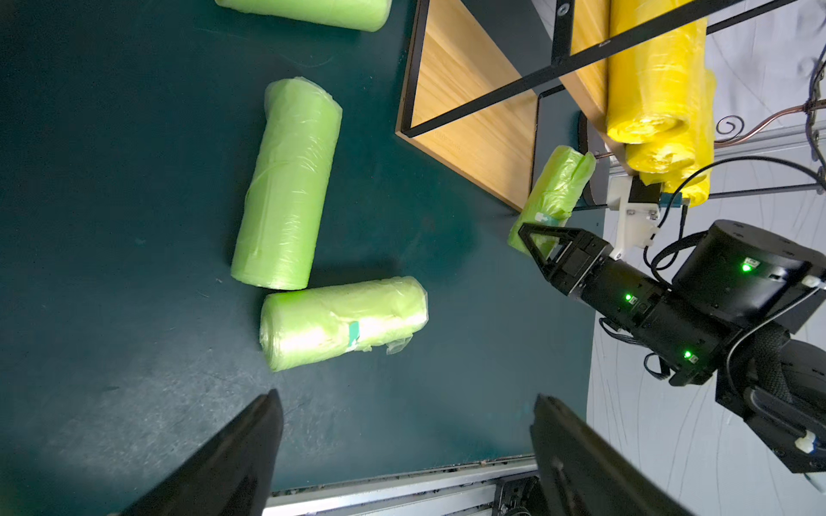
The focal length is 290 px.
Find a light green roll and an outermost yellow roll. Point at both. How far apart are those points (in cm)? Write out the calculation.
Light green roll: pixel (316, 323), depth ≈ 20.8 cm
Outermost yellow roll: pixel (649, 72), depth ≈ 19.6 cm
Gap in the image plane ≈ 28.1 cm
Depth gap = 20.8 - 19.6 = 1.2 cm
Total distance = √(gap in the image plane² + depth gap²) = √(28.1² + 1.2²) = 28.1 cm
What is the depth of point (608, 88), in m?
0.221
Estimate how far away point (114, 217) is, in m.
0.173
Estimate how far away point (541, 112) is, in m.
0.528
